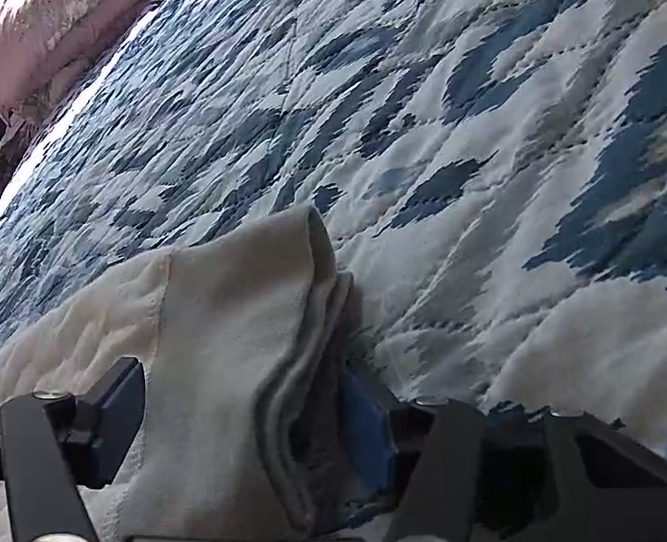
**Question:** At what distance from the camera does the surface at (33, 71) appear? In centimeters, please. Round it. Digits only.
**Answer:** 109

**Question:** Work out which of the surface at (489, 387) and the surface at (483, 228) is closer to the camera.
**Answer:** surface at (489, 387)

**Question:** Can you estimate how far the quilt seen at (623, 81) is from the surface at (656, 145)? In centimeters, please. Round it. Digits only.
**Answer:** 3

